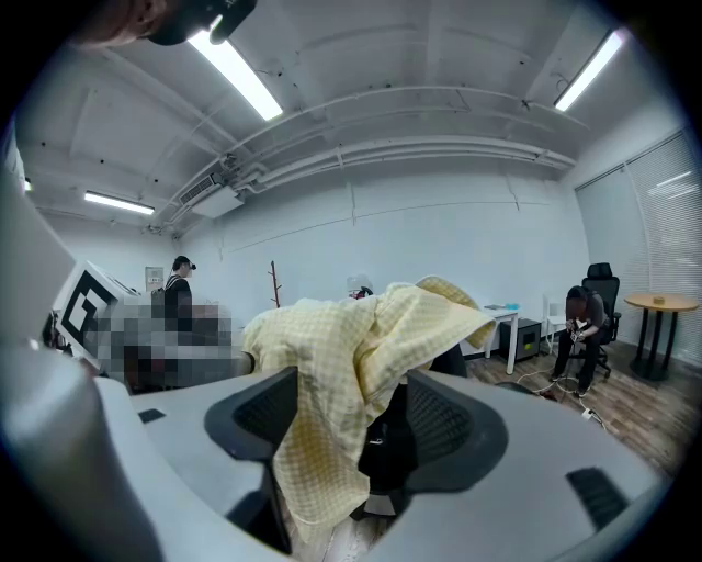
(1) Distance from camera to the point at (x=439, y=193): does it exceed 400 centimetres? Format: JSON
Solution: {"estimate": false}
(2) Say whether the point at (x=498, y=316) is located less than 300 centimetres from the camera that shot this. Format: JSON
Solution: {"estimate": true}
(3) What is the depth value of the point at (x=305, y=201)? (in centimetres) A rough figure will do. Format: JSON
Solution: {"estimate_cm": 223}
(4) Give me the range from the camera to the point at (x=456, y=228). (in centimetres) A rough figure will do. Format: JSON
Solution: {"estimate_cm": 183}
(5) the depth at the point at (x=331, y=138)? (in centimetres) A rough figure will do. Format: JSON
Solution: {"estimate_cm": 195}
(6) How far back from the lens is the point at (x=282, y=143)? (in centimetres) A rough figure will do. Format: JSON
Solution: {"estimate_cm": 163}
